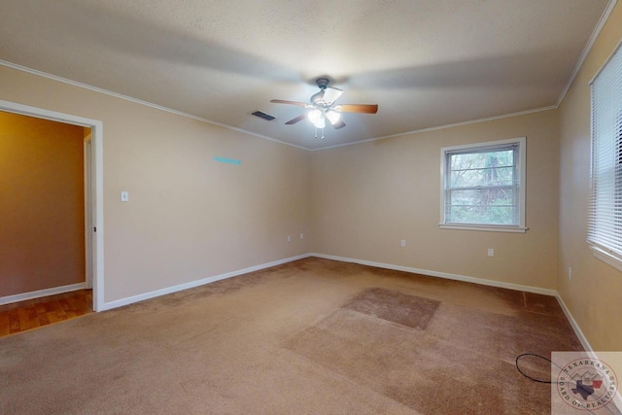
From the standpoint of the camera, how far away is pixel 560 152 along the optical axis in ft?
10.5

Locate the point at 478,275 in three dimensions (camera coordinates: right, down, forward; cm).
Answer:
(259, 105, 387)

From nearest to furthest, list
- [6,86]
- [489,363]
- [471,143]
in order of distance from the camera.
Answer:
1. [489,363]
2. [6,86]
3. [471,143]

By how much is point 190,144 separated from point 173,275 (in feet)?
6.21

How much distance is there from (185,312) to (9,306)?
2239 mm

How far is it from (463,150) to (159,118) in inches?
177

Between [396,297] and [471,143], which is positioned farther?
[471,143]

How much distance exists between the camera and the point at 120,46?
2070 millimetres

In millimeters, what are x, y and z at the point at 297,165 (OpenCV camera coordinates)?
(-290, -925, 5543)

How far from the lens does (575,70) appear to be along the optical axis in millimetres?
2393

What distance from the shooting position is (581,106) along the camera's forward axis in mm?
2322

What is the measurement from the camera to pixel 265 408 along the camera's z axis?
4.92 feet

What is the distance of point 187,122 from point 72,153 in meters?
1.76

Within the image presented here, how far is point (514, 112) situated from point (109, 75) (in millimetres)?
4972

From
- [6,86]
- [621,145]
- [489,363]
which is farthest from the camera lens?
[6,86]

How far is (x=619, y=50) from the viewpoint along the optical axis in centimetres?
156

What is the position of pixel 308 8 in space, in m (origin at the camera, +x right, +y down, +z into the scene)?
(-0.02, -1.34, 1.68)

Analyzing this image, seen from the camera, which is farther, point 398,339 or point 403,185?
point 403,185

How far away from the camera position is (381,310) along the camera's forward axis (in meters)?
2.89

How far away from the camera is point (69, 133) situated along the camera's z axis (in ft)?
12.0

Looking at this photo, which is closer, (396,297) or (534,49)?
(534,49)

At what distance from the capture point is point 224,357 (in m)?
2.01

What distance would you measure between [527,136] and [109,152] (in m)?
5.40
